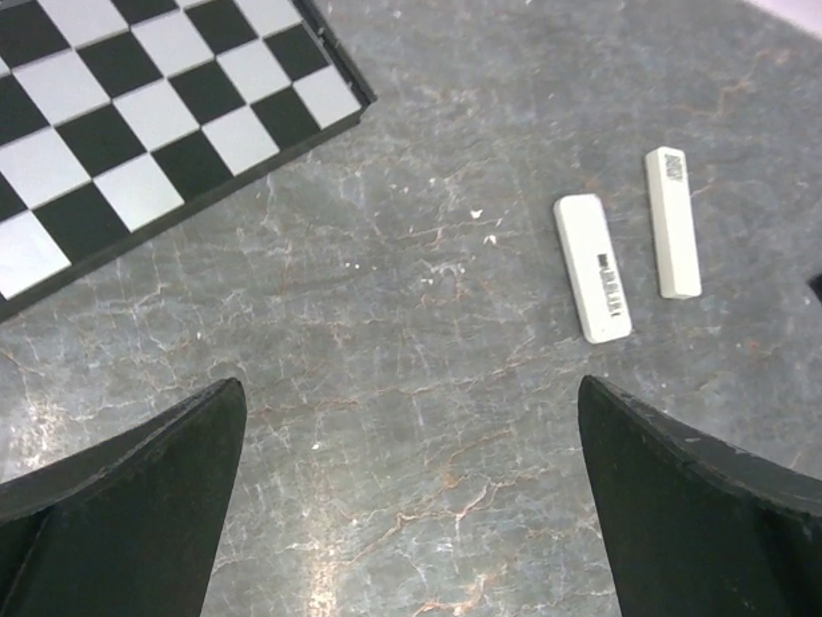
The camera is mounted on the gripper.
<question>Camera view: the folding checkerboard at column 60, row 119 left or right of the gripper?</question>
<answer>left</answer>
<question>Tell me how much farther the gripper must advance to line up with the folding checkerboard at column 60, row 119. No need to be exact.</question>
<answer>8 inches</answer>
